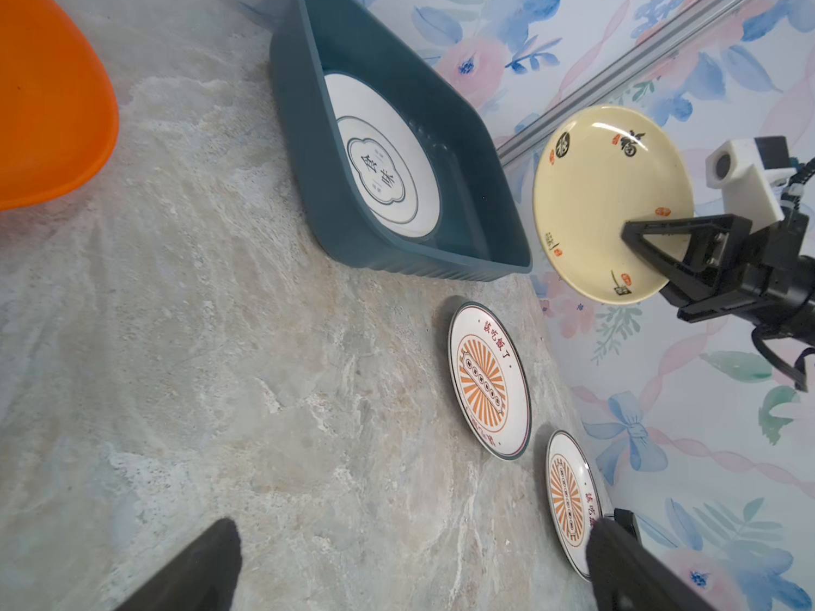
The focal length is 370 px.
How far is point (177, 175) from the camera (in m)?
0.237
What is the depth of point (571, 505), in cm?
52.1
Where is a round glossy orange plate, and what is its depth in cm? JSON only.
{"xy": [10, 106], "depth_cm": 18.1}
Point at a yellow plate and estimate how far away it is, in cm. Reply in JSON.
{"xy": [613, 174], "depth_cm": 31.7}
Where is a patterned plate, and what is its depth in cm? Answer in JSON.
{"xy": [489, 383], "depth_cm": 45.4}
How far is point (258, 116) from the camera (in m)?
0.308
